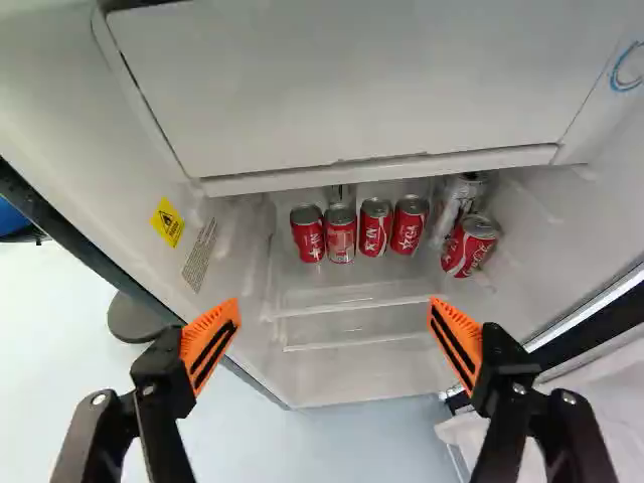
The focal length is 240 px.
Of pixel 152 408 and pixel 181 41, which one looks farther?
pixel 181 41

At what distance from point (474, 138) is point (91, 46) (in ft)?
0.902

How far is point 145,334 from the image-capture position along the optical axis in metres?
0.700

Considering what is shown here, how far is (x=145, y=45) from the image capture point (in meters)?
0.138

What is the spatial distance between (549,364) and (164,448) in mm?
435

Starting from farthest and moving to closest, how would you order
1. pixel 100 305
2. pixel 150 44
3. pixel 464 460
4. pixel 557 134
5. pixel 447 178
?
pixel 100 305
pixel 464 460
pixel 447 178
pixel 557 134
pixel 150 44

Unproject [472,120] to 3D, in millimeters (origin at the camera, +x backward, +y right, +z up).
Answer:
(-193, 114, 107)

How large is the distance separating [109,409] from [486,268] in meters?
0.491

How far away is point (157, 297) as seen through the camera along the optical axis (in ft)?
0.623

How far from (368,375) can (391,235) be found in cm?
44.5

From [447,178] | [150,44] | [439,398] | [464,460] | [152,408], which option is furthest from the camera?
[439,398]

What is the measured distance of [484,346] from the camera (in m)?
0.118

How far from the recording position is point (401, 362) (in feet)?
2.291

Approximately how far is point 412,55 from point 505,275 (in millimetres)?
356

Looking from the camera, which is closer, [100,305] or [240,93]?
[240,93]

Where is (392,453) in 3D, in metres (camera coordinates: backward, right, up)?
(-0.543, 0.140, -0.462)

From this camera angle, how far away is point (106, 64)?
0.141 meters

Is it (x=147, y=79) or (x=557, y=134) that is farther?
(x=557, y=134)

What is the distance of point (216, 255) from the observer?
26.9 cm

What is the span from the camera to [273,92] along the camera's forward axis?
0.164 metres

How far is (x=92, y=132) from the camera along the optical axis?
0.131 meters

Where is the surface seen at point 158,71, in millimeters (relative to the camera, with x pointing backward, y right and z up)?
(-149, -110, 114)

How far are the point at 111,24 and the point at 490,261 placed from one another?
0.506 m
